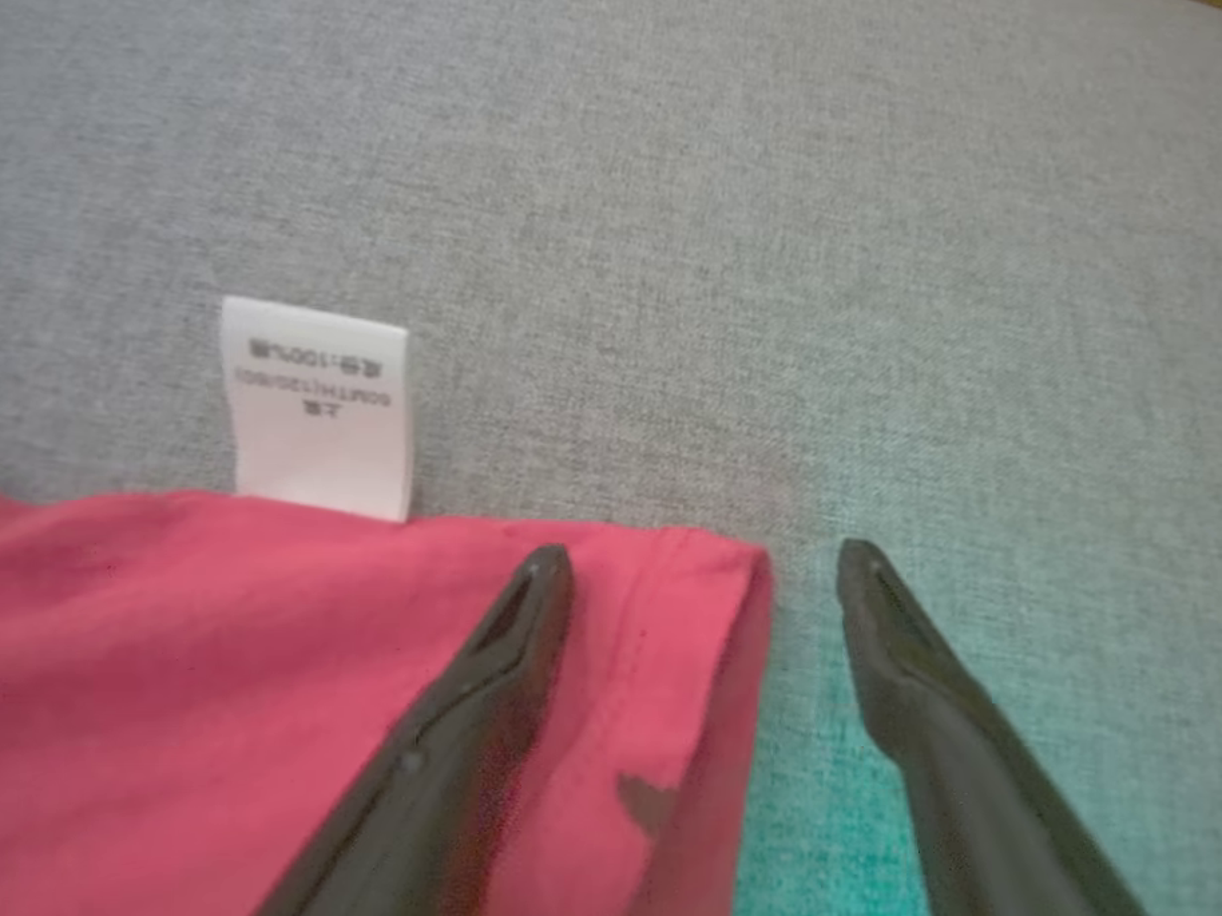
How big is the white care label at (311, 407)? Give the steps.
Physical span: about 2.7 cm
Opposite edges: (227, 393), (411, 425)
Span in pixels = sqrt((411 - 227)^2 + (425 - 393)^2) = 187 px
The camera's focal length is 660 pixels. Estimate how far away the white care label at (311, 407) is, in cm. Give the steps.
Distance = focal length * physical span / span in pixels = 660 * 2.7 / 187 = 9.5 cm
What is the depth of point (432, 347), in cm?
12.1
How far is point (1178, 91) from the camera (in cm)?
18.7
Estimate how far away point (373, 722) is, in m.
0.093
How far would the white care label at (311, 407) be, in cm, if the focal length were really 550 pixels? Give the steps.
Distance = focal length * physical span / span in pixels = 550 * 2.7 / 187 = 7.9 cm
